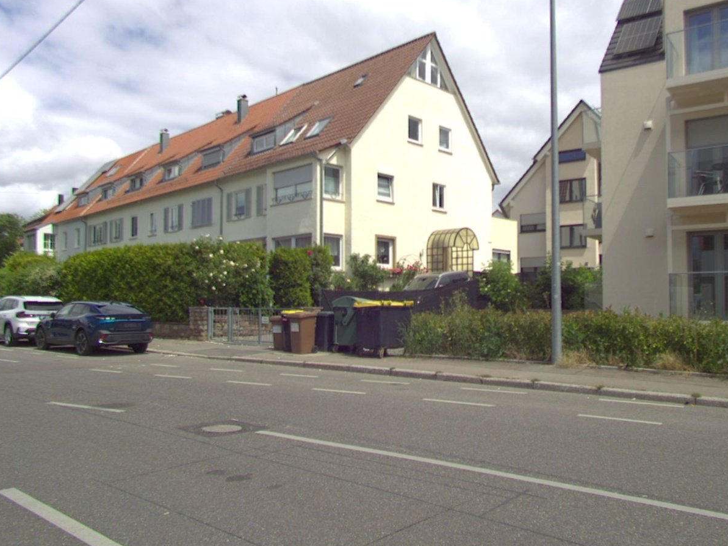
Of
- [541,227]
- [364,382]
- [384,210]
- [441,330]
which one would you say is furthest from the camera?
[541,227]

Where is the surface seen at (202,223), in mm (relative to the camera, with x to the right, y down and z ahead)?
(-9173, -2737, 34935)

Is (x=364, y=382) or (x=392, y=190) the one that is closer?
(x=364, y=382)

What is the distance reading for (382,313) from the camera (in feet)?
47.4

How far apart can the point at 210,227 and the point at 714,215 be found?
26.1 m

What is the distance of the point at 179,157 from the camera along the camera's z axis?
4072 centimetres

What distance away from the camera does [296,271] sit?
22.7 m

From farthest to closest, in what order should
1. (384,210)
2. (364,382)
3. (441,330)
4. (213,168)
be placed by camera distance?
(213,168) → (384,210) → (441,330) → (364,382)

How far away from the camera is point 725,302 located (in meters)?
14.6

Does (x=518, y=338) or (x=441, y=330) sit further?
(x=441, y=330)

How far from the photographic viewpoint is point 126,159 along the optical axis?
55.3m

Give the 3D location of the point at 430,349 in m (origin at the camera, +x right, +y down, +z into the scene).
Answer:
(1.57, 1.75, 14.23)

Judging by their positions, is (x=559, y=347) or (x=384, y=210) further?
(x=384, y=210)

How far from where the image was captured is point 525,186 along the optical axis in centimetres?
3892

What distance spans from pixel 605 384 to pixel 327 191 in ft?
58.5

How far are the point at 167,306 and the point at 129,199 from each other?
78.2 ft

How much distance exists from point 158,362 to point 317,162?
12.3 metres

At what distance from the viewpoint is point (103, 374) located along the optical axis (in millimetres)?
12818

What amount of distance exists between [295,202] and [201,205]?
1060 centimetres

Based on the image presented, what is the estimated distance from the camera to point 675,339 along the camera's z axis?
36.8 feet

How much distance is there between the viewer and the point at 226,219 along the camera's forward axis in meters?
33.3

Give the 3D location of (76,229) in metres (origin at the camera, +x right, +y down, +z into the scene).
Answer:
(-22.71, -3.35, 49.01)

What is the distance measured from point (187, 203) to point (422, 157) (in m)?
15.1
